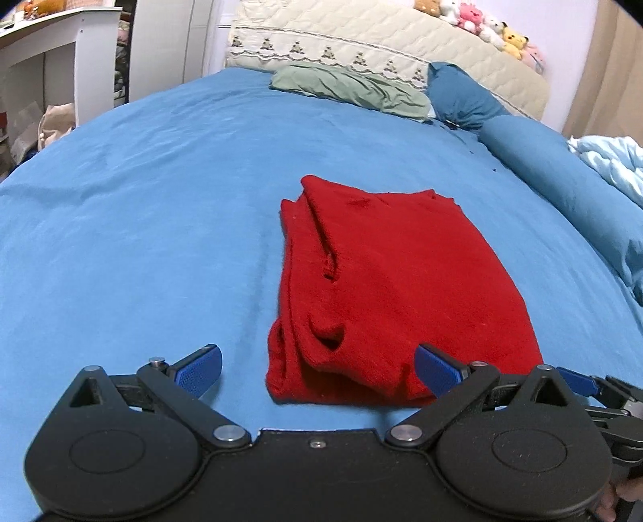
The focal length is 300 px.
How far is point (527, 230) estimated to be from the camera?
0.459m

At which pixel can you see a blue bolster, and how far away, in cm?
(563, 177), 58.7 cm

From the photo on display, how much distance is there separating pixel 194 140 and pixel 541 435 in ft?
1.665

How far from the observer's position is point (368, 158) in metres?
0.507

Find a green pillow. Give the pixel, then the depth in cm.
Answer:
(350, 86), 94.3 cm

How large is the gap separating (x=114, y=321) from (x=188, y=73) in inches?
57.21

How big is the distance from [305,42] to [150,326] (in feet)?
4.906

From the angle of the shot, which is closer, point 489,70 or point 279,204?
point 279,204

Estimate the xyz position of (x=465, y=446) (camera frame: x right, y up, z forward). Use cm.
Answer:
(3.1, -3.7, 5.2)

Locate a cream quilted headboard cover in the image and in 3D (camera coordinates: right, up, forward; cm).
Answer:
(362, 44), at (18.4, 113.3, 110.9)

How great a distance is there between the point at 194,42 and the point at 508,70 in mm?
1660

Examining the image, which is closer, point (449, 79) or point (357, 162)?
point (357, 162)

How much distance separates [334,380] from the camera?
16.6cm

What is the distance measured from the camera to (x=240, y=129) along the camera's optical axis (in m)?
0.485

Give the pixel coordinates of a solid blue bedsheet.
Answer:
(141,225)

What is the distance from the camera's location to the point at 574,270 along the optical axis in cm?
39.5

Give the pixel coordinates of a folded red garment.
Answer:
(394, 289)

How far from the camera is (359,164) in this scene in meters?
0.469

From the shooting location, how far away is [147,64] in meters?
0.722

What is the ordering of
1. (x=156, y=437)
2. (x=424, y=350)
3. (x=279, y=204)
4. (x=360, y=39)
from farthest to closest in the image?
(x=360, y=39) > (x=279, y=204) > (x=424, y=350) > (x=156, y=437)

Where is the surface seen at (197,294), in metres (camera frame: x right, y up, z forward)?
(-0.090, -0.011, 0.199)

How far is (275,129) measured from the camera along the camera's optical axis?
52.5 cm
